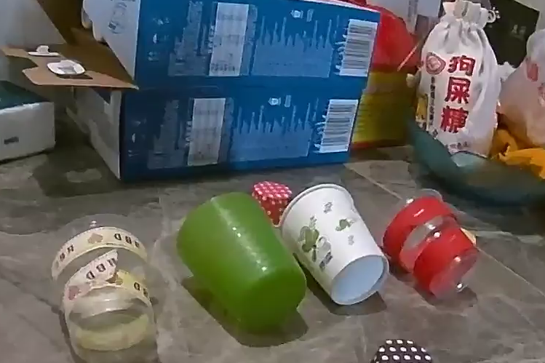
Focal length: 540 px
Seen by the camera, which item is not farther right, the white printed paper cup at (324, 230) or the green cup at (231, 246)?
the green cup
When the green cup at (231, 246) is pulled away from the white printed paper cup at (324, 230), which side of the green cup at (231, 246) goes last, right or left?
right
